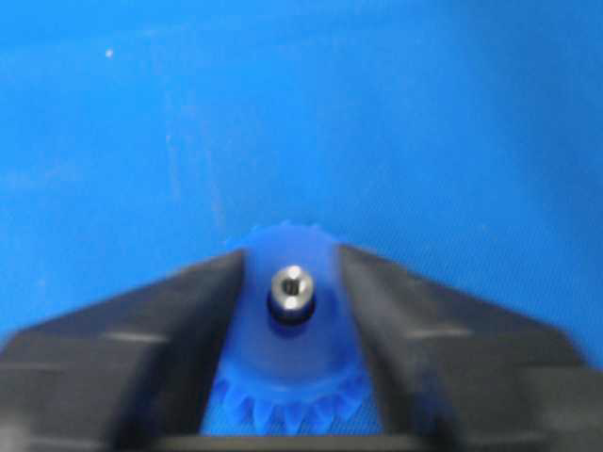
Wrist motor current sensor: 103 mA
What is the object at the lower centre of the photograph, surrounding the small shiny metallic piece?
A blue gear

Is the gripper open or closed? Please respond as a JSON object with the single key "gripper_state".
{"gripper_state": "open"}

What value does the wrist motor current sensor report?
The wrist motor current sensor reports 103 mA.

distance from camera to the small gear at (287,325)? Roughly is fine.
Around 0.17 metres.

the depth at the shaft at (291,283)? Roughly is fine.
Around 0.17 metres.

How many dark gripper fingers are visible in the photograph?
Two fingers

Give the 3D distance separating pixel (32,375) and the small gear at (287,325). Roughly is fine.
Around 0.09 metres.

